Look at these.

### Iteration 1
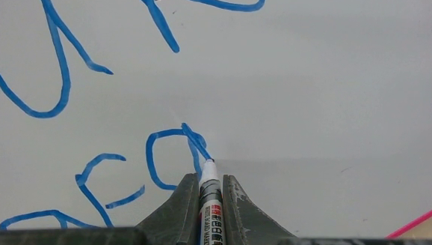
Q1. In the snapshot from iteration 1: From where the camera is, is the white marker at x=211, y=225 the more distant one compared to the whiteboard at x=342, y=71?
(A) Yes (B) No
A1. (B)


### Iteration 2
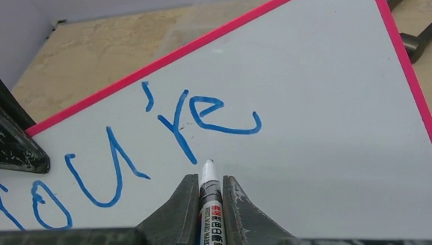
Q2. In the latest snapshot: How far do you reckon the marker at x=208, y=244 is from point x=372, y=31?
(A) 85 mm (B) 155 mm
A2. (B)

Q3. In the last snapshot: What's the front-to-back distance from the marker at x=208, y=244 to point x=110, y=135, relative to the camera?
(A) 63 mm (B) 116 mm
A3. (B)

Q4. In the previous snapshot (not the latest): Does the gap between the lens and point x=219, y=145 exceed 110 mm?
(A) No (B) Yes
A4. (B)

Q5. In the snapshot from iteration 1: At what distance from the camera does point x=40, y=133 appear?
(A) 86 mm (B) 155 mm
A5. (B)

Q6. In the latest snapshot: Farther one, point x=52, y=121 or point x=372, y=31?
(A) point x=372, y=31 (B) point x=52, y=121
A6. (B)

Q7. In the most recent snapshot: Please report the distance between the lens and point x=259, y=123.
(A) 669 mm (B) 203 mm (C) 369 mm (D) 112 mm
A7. (B)

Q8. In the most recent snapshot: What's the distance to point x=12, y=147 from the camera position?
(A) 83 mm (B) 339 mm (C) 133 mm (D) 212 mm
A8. (D)

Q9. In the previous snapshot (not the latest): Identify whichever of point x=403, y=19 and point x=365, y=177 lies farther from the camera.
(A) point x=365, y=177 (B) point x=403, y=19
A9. (A)

